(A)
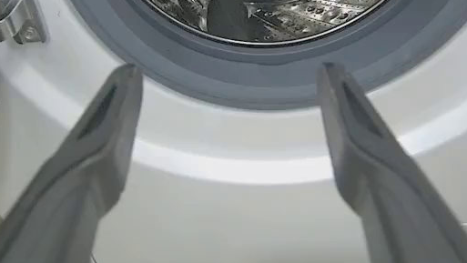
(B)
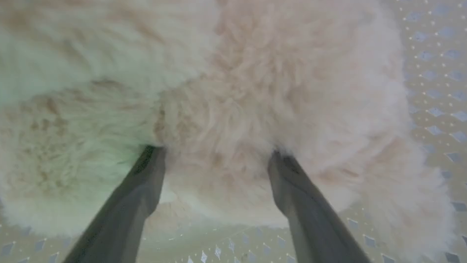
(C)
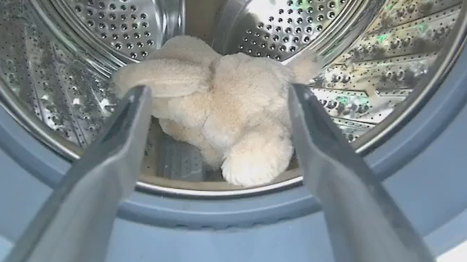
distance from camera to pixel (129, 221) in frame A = 50.3 cm
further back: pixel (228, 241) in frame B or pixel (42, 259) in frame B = pixel (228, 241) in frame B
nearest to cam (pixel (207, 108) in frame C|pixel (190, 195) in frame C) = pixel (190, 195) in frame C
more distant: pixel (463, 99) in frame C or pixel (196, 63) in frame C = pixel (196, 63) in frame C
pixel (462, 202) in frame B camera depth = 13.4 cm
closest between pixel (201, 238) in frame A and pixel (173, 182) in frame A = pixel (173, 182) in frame A
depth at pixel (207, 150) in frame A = 45.0 cm
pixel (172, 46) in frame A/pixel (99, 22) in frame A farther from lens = pixel (172, 46) in frame A
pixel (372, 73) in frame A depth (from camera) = 38.1 cm
